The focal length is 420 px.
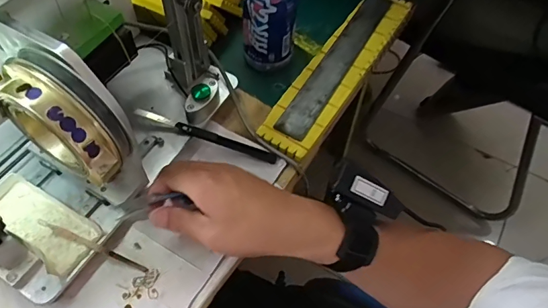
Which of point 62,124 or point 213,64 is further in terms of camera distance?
point 213,64

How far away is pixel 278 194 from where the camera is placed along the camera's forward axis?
1.286 feet

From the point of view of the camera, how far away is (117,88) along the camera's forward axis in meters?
0.53

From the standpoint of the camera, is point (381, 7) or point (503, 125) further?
point (503, 125)

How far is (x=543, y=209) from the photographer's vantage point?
1355 mm

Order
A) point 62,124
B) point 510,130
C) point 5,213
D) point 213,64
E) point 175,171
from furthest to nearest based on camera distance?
1. point 510,130
2. point 213,64
3. point 5,213
4. point 175,171
5. point 62,124

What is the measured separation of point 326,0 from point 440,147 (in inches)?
34.90

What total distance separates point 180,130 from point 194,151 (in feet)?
0.10

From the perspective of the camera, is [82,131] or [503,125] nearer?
[82,131]

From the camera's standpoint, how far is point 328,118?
535 millimetres

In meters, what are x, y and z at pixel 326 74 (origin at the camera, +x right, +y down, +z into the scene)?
(0.070, -0.106, 0.565)

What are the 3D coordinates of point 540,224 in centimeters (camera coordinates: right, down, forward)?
(86.8, 23.0, 139.8)

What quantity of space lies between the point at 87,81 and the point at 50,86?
0.087 feet

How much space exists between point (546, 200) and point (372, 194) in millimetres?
1199

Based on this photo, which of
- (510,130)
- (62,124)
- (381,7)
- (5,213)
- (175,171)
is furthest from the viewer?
(510,130)

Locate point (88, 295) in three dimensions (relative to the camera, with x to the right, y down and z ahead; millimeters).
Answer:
(-187, 143, 411)

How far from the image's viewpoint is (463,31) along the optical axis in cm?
86.7

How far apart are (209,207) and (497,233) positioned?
1.08 metres

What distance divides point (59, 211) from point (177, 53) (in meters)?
0.23

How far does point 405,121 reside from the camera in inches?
55.48

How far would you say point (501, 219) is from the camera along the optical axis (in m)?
1.16

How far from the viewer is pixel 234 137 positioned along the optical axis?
51.4 cm

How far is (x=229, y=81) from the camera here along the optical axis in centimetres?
54.4
